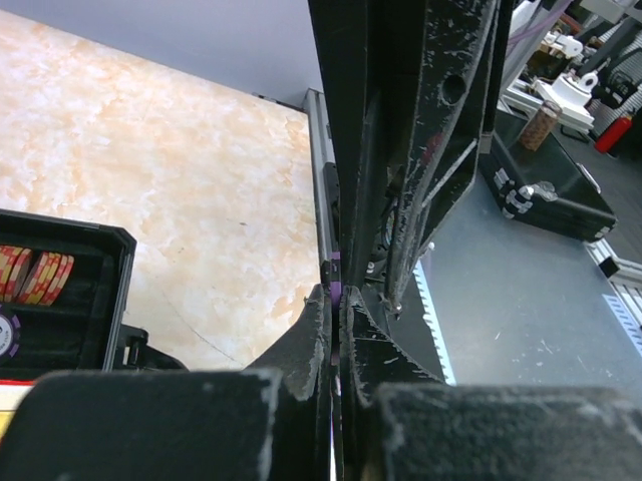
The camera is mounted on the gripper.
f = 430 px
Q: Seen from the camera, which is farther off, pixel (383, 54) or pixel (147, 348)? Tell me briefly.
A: Pixel (147, 348) is more distant.
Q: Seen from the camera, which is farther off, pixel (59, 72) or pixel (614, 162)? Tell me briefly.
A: Pixel (614, 162) is more distant.
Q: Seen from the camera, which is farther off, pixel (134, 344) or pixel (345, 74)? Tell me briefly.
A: Pixel (134, 344) is more distant.
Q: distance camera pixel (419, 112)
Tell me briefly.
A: Pixel (419, 112) sits about 147 millimetres away.
